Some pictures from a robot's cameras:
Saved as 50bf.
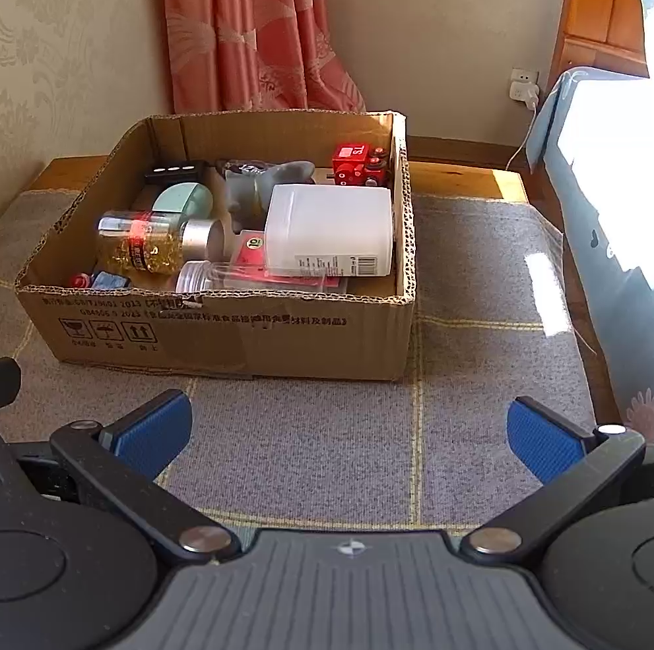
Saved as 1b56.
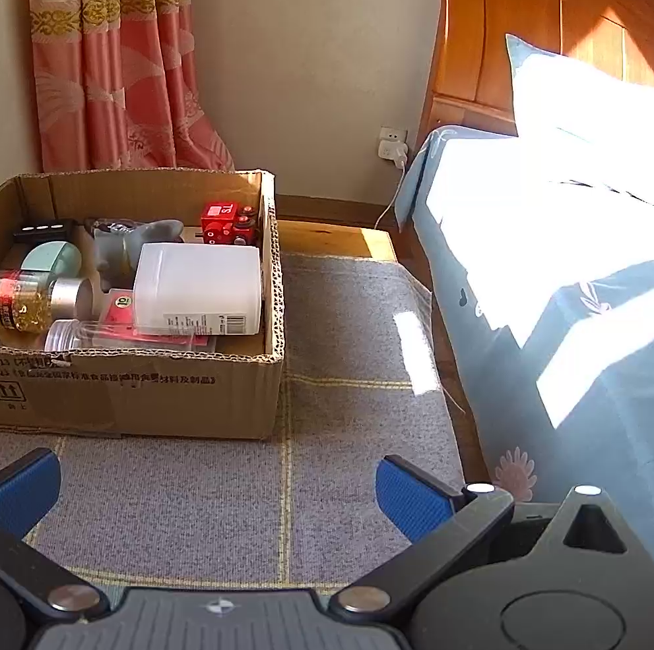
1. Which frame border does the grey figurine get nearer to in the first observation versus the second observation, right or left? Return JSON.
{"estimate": "right"}
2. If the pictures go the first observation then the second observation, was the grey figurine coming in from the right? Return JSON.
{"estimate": "yes"}
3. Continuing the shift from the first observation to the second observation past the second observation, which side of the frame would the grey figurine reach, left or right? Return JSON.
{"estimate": "left"}
